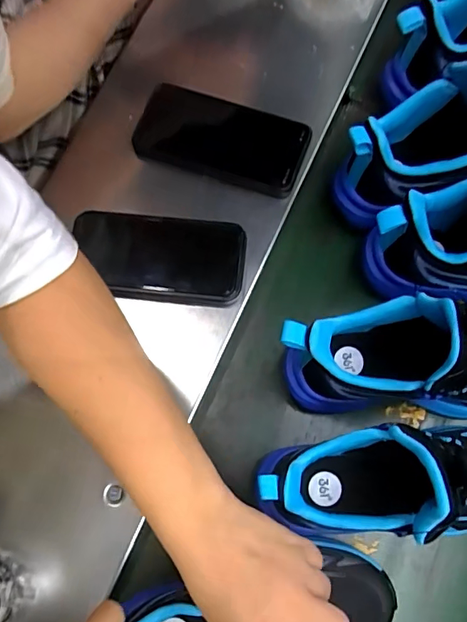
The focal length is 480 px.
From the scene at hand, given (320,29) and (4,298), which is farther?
(320,29)

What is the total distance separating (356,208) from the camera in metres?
0.473

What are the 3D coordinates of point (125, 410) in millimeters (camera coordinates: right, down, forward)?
(-59, 56, 254)

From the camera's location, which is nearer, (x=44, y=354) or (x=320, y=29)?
(x=44, y=354)

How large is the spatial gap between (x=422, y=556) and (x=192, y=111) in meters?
0.469

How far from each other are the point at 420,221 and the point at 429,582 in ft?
0.984

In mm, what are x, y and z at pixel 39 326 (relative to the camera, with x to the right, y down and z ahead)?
(-102, 11, 251)

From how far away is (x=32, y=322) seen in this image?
0.250 meters

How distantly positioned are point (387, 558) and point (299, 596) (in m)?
0.177

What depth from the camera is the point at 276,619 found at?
0.764 ft

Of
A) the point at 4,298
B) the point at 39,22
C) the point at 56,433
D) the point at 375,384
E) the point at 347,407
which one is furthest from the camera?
the point at 56,433

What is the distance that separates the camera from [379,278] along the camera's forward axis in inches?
17.80

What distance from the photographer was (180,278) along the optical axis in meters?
0.443

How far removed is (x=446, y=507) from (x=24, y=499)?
0.461m

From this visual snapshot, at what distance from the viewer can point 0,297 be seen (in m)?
0.250

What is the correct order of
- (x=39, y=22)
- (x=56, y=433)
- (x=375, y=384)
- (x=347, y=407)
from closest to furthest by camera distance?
(x=375, y=384), (x=347, y=407), (x=39, y=22), (x=56, y=433)

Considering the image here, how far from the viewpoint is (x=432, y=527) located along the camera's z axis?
271mm

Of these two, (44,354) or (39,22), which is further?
(39,22)

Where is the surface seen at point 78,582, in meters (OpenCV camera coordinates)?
(-0.167, 0.295, 0.478)

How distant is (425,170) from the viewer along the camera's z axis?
1.383ft

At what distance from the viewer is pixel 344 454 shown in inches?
14.91

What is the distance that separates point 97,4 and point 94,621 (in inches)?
20.45

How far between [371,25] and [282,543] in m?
0.547
